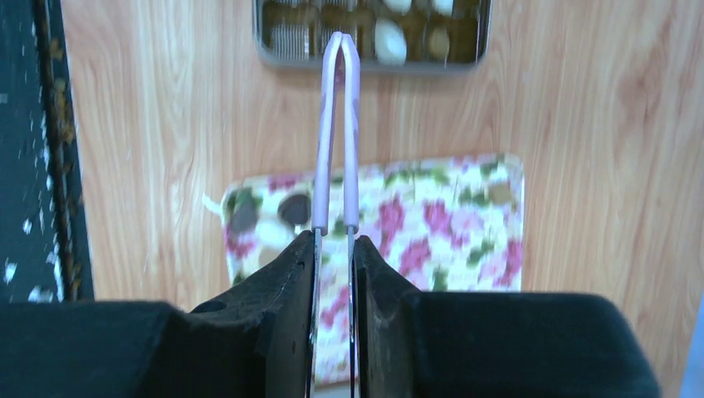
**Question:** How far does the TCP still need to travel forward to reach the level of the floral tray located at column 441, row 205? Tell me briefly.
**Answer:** 14.4 cm forward.

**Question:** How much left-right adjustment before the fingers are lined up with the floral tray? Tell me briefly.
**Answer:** Probably 9.9 cm to the right.

